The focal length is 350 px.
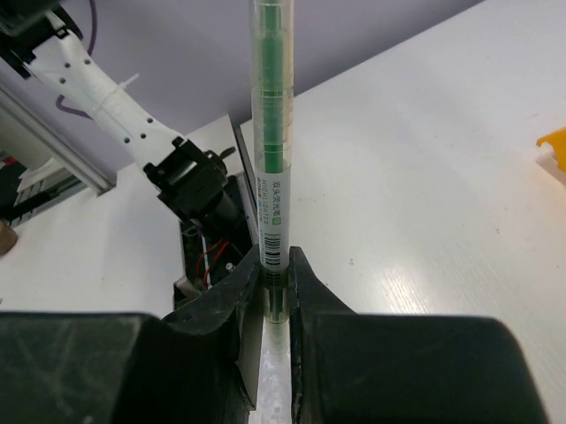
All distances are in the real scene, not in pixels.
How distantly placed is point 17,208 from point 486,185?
1.00 meters

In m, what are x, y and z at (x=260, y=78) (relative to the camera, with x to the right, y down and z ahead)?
(-0.007, -0.030, 0.080)

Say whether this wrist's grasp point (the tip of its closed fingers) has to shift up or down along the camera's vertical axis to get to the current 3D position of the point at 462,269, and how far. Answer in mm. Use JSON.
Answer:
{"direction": "down", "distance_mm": 44}

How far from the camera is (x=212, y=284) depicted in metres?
0.46

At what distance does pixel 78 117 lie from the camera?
636 millimetres

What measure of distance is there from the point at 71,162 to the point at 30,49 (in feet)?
1.09

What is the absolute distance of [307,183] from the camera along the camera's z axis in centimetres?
51.8

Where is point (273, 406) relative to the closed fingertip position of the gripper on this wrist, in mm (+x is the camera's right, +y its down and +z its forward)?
(-11, 175, 190)

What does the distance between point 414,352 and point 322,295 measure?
60 millimetres

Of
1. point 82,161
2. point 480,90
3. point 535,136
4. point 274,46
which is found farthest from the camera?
point 82,161

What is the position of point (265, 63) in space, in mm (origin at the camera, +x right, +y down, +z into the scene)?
(-6, -33, 77)

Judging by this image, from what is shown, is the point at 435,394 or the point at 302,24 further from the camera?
the point at 302,24

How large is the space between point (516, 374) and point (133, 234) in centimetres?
63.8

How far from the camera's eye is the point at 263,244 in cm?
11.3

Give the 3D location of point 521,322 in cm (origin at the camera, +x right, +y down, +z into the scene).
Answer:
(20.8, 10.2, 30.9)

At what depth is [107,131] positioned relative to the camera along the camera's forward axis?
0.40 metres

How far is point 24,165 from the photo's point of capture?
36.37 inches

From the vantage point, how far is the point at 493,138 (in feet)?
1.45

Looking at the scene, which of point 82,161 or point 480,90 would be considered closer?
point 480,90

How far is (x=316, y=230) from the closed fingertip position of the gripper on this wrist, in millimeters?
312

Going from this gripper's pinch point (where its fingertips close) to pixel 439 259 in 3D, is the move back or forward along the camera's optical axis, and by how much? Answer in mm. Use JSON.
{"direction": "forward", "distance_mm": 224}

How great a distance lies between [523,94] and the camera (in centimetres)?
46.6

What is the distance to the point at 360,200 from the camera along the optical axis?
0.46 metres

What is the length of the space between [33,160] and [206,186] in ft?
2.59

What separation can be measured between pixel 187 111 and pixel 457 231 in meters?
0.54

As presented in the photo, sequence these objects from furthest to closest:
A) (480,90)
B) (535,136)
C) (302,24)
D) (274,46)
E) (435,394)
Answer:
(302,24)
(480,90)
(535,136)
(274,46)
(435,394)

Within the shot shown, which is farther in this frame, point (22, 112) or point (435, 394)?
point (22, 112)
